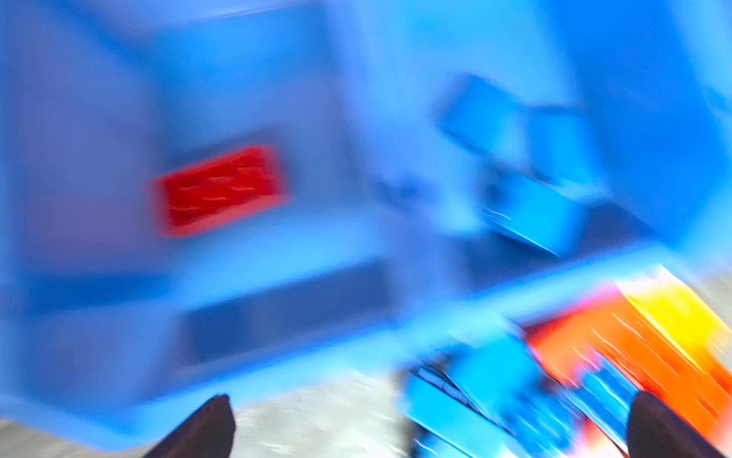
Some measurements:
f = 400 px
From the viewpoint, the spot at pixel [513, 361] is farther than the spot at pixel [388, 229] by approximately seven centimetres.
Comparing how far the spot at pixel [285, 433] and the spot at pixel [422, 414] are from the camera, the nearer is the spot at pixel [422, 414].
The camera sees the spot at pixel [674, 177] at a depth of eighteen centimetres.
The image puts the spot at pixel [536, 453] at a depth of twenty-one centimetres.
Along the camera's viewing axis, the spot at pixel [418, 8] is twenty-seven centimetres out.
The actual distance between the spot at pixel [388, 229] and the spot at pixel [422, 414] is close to twelve centimetres.
